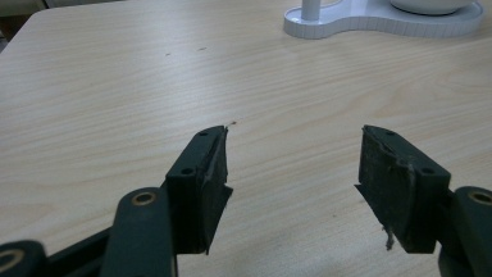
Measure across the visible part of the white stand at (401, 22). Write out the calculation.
True span: about 17.7 cm
Edges: (302, 3), (461, 34)
Span in pixels = sqrt((461 - 302)^2 + (34 - 3)^2) = 162 px
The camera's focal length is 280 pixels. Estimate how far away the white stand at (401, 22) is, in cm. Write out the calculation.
Distance = focal length * true span / span in pixels = 280 * 17.7 / 162 = 30.6 cm
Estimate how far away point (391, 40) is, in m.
0.296
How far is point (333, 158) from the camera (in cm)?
16.6
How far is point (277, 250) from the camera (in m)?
0.123
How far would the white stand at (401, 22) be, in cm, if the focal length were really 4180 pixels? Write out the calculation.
Distance = focal length * true span / span in pixels = 4180 * 17.7 / 162 = 456.7 cm
